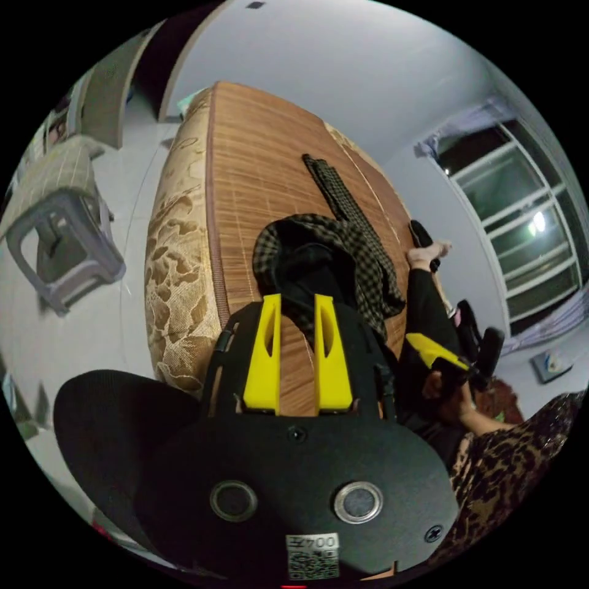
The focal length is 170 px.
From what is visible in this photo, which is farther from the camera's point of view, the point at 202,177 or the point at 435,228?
the point at 435,228

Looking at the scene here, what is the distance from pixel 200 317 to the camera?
21.8cm

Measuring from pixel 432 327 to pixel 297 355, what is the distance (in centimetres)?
55.5

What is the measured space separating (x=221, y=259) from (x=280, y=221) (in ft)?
0.455

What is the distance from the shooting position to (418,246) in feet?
3.581

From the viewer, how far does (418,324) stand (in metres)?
0.564

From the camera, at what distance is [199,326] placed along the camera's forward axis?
214 millimetres

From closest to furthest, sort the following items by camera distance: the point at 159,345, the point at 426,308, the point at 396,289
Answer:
1. the point at 159,345
2. the point at 396,289
3. the point at 426,308

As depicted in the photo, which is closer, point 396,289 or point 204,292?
point 204,292

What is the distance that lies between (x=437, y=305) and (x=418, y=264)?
29.6cm

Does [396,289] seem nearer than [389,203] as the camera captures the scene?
Yes

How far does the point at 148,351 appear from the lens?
0.712 feet

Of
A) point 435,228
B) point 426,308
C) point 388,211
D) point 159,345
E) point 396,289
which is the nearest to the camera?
point 159,345

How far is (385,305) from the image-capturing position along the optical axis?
1.462 ft

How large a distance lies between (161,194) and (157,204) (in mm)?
26

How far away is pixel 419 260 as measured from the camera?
0.802 metres

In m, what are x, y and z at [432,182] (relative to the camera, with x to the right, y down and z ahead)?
(2.045, -1.783, 1.773)

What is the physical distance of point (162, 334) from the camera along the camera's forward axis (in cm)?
20.3

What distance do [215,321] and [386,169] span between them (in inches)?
133.30

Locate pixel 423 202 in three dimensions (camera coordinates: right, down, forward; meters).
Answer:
(1.877, -1.454, 1.942)

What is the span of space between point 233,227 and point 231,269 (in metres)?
0.083

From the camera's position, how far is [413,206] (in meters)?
2.051

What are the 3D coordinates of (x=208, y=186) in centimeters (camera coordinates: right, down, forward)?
(-17.6, -22.4, 27.2)
